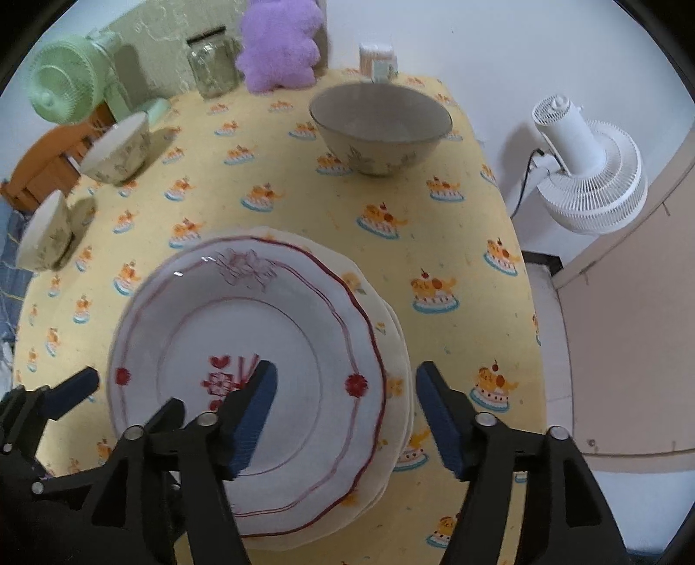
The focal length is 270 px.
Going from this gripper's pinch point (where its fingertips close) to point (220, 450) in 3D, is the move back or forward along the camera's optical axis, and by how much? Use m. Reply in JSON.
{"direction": "back", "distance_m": 0.065}

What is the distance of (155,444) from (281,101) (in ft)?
1.39

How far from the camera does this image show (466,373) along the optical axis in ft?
0.57

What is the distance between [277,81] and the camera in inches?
12.37

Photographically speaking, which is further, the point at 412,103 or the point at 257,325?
the point at 412,103

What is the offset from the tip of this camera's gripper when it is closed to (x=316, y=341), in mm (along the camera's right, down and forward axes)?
(-18, -12, 21)

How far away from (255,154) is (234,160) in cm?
2.6

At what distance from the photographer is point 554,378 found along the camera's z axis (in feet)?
2.75

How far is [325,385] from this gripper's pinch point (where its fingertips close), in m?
0.02

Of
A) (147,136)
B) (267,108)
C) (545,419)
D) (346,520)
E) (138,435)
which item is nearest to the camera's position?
(138,435)

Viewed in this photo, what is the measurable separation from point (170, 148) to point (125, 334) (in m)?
0.30

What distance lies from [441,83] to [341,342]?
51.6 centimetres

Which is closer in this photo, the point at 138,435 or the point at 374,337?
the point at 138,435

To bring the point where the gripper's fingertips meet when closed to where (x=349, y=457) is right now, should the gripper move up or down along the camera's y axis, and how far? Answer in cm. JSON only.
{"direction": "down", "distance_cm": 4.3}

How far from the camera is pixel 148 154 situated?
283mm

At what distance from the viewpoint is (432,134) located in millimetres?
197

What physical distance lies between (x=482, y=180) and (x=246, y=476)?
0.34 metres

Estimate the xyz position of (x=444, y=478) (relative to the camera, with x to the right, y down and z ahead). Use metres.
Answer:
(0.068, 0.125, 0.146)

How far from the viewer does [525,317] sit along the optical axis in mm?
192

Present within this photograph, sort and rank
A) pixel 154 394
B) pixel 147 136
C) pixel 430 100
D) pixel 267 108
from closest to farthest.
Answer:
pixel 154 394, pixel 430 100, pixel 147 136, pixel 267 108

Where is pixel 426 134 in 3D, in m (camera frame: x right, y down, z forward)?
(0.075, -0.152, 0.208)

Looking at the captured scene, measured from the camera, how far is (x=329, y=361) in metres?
0.14

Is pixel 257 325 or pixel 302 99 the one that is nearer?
pixel 257 325

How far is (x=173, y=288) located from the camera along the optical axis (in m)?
0.15

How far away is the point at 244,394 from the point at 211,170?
27.3 cm

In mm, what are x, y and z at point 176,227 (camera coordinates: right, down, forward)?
(-170, -71, 225)

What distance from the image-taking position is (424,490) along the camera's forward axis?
143 millimetres
